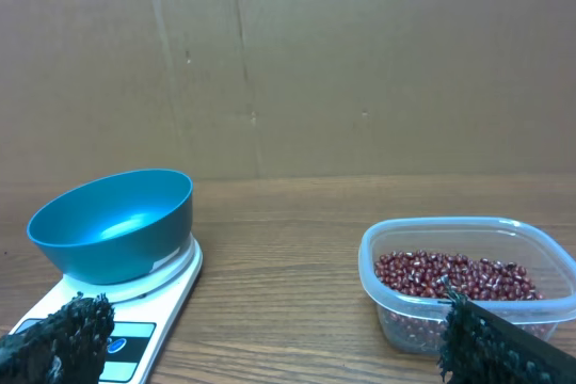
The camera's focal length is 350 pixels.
The left/right displacement of the white scale @ (148, 298) relative to the tool tip is 13 cm to the left.
Measured from the fingertips, the blue bowl @ (115, 224) is 40 cm away.
Looking down the gripper's axis, the fingertips are behind the white scale @ (148, 298) by 20 cm.
